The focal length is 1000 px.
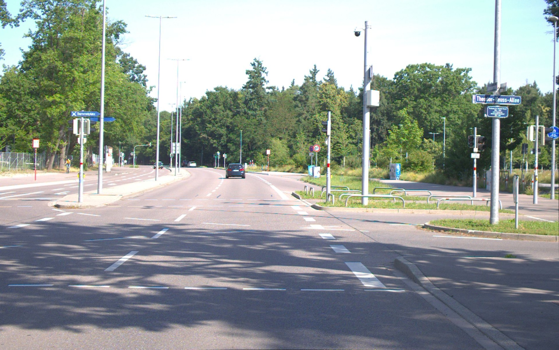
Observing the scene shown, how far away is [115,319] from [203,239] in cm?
993

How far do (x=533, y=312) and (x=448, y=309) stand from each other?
89 cm

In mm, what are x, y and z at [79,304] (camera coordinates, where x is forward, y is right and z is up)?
(10436, -2075, -1381)

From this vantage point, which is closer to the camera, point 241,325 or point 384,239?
point 241,325

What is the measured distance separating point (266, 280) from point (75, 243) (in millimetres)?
6457

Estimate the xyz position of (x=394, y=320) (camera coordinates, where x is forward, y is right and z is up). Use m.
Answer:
(9.76, 1.15, -1.44)

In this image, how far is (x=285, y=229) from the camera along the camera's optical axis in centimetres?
2250

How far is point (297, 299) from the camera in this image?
36.5 feet

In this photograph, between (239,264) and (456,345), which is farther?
(239,264)

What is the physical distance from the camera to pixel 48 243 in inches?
722

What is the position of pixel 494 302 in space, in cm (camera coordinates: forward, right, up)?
(1096, 238, -142)

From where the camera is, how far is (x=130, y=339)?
8591mm

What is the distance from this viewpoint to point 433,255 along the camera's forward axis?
16.9m

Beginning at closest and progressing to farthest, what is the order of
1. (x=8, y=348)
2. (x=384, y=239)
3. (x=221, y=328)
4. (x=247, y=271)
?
(x=8, y=348), (x=221, y=328), (x=247, y=271), (x=384, y=239)

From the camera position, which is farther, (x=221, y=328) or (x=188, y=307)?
(x=188, y=307)

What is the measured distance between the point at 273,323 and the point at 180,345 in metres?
1.38

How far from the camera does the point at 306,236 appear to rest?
20554mm

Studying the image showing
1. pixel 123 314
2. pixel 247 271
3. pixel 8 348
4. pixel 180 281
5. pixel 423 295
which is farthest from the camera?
pixel 247 271

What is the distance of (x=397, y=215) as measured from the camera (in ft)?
97.4

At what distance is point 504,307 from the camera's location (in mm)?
10615

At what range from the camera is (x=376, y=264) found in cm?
1524

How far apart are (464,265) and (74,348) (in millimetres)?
7521

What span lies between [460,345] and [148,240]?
37.6 feet
